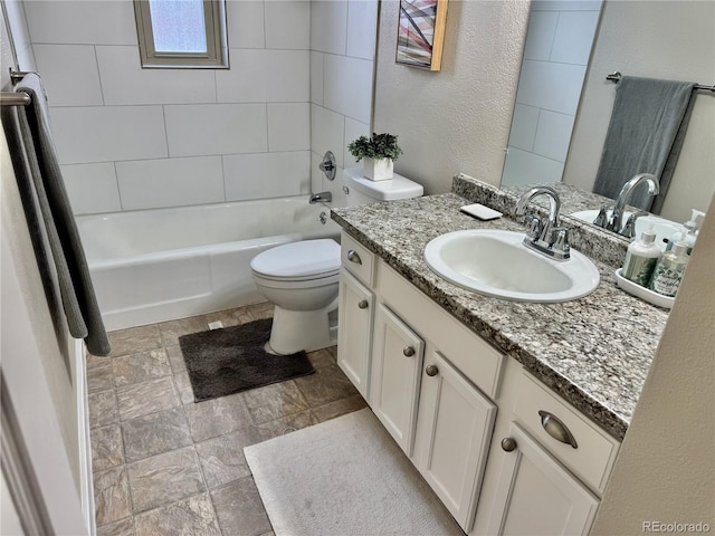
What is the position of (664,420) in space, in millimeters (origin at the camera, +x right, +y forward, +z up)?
(405, 666, -201)

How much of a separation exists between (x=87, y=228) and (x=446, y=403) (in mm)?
2370

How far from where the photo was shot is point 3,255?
1.99 feet

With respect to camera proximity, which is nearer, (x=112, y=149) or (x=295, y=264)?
(x=295, y=264)

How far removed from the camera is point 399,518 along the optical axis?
162cm

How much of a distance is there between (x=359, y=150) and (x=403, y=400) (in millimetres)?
1068

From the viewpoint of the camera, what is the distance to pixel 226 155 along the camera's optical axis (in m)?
3.13

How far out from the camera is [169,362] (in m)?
2.32

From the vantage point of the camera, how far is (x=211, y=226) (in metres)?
3.19

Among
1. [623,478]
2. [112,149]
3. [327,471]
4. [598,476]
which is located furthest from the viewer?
[112,149]

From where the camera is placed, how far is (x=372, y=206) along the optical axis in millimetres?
1860

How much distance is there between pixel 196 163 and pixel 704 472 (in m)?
2.96

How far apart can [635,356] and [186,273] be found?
2142 millimetres

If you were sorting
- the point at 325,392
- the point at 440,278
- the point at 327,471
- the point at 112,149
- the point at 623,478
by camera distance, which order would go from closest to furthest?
the point at 623,478, the point at 440,278, the point at 327,471, the point at 325,392, the point at 112,149

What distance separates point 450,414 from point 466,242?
543mm

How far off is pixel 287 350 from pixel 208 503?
2.78 feet

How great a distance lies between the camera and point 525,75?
165 cm

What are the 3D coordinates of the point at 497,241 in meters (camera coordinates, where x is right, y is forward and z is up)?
(0.44, 1.59, 0.08)

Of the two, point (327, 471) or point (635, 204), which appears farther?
point (327, 471)

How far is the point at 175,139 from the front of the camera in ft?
9.71

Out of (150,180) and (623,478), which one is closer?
(623,478)

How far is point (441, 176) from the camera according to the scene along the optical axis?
210 centimetres

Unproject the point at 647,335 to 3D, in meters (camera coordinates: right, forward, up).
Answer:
(0.64, 1.11, -0.15)
